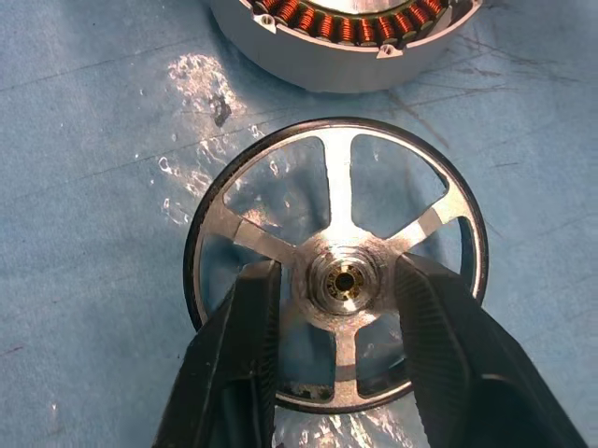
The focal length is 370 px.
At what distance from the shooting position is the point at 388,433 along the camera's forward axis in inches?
4.58

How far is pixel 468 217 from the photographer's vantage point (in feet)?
0.315

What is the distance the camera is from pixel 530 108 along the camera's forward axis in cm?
13.9

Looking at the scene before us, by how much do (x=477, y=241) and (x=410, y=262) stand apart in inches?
0.99

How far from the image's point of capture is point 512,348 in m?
0.063

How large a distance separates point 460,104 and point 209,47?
92mm

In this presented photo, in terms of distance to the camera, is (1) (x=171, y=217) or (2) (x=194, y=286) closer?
(2) (x=194, y=286)

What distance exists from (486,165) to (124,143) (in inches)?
4.95

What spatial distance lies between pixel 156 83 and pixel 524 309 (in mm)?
149

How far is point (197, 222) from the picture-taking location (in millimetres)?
90

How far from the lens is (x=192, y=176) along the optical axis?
0.120 meters

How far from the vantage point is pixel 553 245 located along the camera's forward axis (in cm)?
13.3

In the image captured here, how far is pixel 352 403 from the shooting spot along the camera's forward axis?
0.321 feet

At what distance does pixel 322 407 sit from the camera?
0.102 metres

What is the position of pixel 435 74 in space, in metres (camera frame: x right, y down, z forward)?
(0.052, -0.056, 0.135)

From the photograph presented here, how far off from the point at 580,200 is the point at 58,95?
18.8 centimetres

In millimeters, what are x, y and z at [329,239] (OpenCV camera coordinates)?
(9, 3, 93)

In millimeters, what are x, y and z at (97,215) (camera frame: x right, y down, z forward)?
(-62, -3, 115)

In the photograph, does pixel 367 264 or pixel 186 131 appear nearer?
pixel 367 264

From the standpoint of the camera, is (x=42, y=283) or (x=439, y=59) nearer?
(x=42, y=283)

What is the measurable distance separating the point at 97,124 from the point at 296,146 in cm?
6.5
